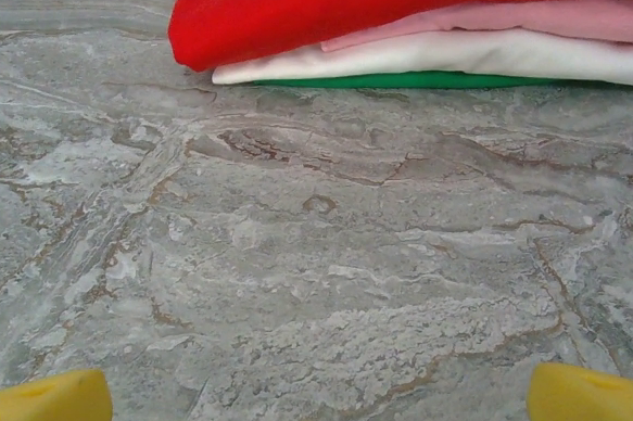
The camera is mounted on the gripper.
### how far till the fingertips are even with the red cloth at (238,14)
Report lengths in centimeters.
~16.3 centimeters

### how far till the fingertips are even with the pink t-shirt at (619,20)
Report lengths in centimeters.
~17.4 centimeters

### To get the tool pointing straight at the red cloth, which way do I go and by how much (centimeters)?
3.8 centimeters left, then 7.8 centimeters up

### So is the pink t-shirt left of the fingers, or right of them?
right

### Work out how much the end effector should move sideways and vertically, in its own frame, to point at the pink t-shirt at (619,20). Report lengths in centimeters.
15.8 centimeters right, then 7.6 centimeters up

